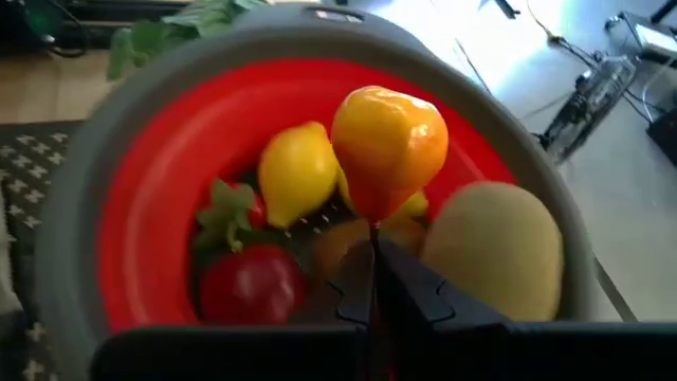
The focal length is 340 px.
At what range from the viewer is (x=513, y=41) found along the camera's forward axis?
229.1 cm

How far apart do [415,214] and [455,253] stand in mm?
49

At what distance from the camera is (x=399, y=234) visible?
0.540ft

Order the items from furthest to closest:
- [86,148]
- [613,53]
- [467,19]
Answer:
[613,53]
[467,19]
[86,148]

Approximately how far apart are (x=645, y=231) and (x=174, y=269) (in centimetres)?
220.4

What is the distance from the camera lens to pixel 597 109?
1.41 metres

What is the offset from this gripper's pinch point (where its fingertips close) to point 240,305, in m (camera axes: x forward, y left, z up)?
(0.027, 0.052, -0.027)

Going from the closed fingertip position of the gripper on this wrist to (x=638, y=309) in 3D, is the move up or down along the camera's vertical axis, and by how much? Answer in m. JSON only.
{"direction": "down", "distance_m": 0.491}

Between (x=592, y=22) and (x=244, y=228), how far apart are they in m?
3.49

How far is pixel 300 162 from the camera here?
179 millimetres

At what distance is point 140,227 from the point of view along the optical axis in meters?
0.13

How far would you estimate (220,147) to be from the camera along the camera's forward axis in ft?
0.57

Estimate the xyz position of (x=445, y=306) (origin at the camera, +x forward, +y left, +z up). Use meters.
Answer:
(0.063, -0.018, -0.021)

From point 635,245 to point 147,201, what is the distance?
210.0 cm

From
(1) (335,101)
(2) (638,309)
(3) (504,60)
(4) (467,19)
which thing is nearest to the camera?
(1) (335,101)

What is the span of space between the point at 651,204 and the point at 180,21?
2317 millimetres

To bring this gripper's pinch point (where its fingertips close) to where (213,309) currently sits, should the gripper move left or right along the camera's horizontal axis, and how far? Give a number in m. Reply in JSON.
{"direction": "left", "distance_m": 0.064}

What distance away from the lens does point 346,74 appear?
0.19m

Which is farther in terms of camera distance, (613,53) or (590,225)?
(613,53)

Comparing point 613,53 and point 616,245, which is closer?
point 616,245

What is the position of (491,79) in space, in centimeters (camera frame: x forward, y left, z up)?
(201.2, -85.9, 65.0)

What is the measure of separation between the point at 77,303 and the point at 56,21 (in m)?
0.45

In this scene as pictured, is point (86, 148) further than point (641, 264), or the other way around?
point (641, 264)

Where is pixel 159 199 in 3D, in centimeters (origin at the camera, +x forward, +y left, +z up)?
(14.5, 7.9, -0.4)

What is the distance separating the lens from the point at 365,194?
9.8cm

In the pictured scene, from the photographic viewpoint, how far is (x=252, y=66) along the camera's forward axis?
16.9 centimetres

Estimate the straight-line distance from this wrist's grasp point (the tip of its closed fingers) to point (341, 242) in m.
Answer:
0.06
